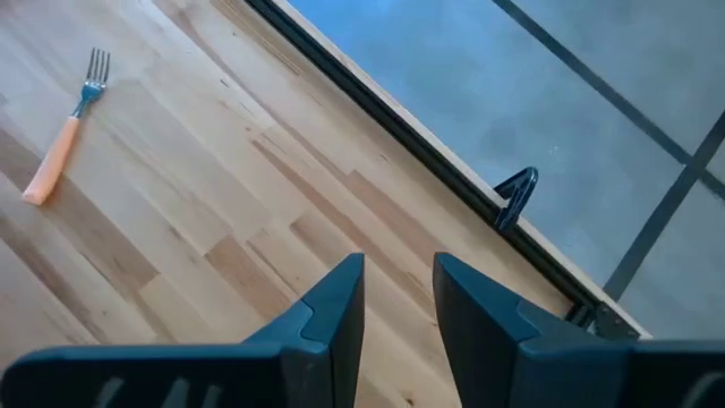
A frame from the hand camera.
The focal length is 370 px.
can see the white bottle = No.
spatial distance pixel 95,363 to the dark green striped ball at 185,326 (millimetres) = Dark green striped ball not found.
